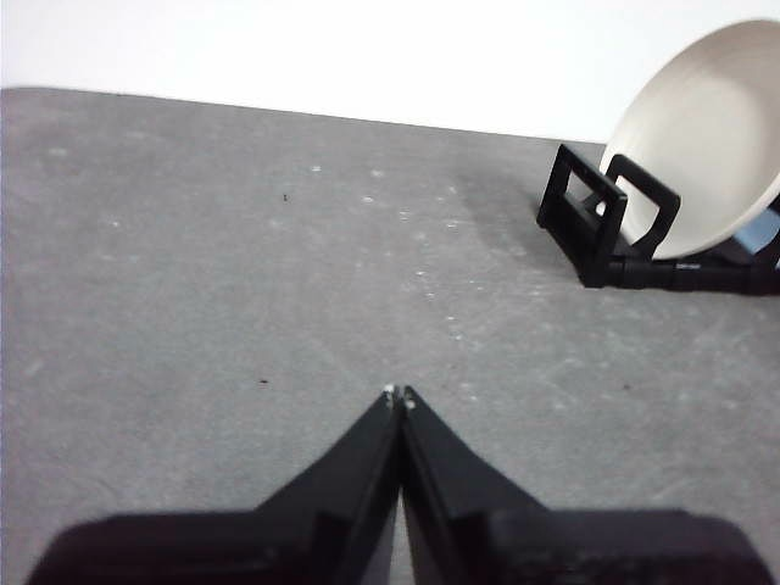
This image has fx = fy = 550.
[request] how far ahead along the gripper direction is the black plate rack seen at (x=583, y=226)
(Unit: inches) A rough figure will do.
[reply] around 14 in
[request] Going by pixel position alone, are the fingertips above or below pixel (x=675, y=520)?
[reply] above
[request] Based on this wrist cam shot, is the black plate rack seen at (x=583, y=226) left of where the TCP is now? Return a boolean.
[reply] false
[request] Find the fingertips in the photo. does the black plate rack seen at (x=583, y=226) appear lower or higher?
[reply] higher
